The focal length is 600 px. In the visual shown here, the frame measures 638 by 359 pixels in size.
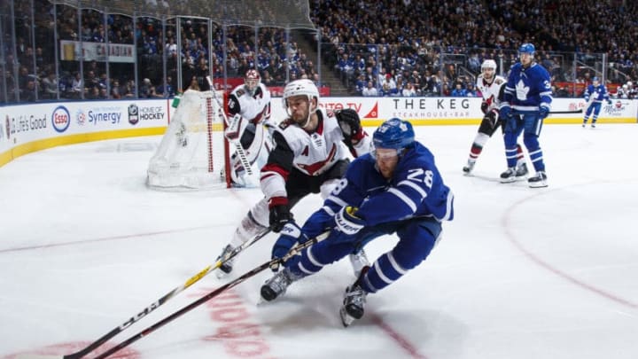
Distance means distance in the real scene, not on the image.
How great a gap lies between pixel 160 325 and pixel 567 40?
74.5 ft

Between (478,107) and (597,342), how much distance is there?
42.2ft

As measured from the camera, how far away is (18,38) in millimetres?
7766

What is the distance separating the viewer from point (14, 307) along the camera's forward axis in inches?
104

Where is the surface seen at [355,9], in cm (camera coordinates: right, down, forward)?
(114, -529, 1867)

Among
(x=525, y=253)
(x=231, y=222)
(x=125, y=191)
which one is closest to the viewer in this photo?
(x=525, y=253)

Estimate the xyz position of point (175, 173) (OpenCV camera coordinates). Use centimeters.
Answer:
(-136, -6, 572)

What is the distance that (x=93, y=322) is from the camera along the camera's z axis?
2467 millimetres

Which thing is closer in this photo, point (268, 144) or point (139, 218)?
point (139, 218)

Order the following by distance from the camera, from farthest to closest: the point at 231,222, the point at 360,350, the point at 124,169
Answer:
1. the point at 124,169
2. the point at 231,222
3. the point at 360,350

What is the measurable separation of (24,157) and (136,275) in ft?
18.2

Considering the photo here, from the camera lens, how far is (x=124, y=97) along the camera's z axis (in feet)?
36.0

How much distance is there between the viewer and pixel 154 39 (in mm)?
11219

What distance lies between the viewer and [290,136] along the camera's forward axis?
9.32 ft

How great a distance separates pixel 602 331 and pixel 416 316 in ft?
2.40

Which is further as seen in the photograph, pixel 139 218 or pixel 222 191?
pixel 222 191

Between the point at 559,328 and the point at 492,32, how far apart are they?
19662mm

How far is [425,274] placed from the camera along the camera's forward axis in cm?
312

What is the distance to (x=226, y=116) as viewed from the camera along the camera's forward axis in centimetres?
597

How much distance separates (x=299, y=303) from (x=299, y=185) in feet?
2.27

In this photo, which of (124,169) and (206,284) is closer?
(206,284)

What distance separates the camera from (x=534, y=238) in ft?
12.8

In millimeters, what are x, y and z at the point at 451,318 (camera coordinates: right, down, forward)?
(554, 582, 2510)
